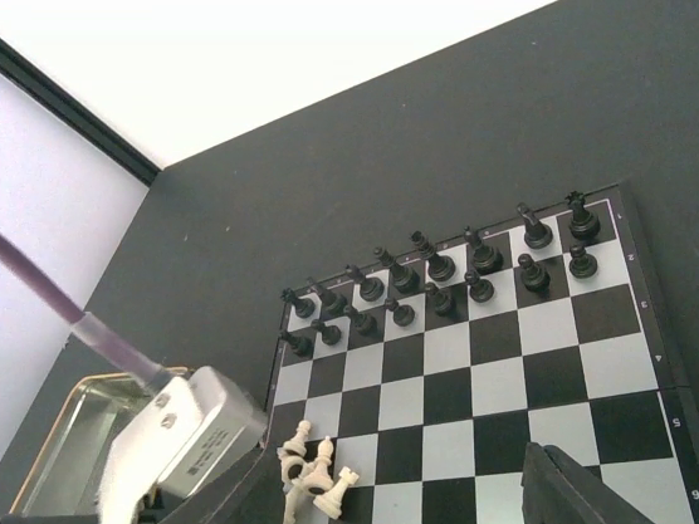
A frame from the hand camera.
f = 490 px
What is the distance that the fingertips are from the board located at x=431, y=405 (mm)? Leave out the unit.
203
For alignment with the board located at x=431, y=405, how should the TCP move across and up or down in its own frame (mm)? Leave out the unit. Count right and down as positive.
[20, 112]
